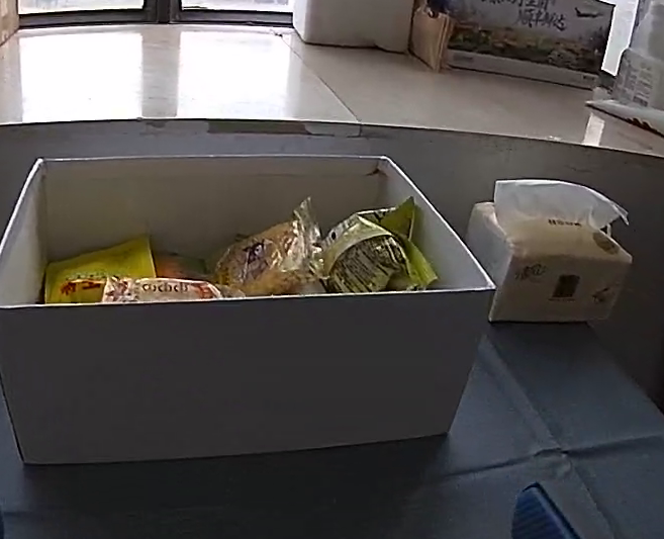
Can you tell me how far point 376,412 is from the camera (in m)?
0.386

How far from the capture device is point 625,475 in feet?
1.314

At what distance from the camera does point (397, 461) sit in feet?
1.285

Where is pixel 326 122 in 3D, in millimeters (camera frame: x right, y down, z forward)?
(-3, -135, 563)

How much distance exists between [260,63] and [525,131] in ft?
1.103

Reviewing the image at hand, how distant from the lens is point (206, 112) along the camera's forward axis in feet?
1.807

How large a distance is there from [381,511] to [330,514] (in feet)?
0.103

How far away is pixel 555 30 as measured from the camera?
2.909 ft

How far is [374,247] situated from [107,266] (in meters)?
0.197

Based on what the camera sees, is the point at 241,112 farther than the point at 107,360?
Yes

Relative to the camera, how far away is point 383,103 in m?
0.644

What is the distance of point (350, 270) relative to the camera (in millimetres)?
428

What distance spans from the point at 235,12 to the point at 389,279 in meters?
0.778

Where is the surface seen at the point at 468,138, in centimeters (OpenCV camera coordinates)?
(13.8, -13.1, 60.3)

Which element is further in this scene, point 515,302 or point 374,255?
point 515,302

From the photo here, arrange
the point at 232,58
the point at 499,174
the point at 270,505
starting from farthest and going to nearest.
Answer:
the point at 232,58
the point at 499,174
the point at 270,505

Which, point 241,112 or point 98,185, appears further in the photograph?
point 241,112

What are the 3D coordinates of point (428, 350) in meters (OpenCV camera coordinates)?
(0.058, 0.048, 0.368)

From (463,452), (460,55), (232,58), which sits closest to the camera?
(463,452)

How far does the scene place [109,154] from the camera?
0.520 metres

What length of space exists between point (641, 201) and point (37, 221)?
66.5 centimetres

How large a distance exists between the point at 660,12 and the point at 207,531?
2.986 feet

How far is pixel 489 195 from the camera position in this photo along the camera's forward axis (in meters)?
0.643
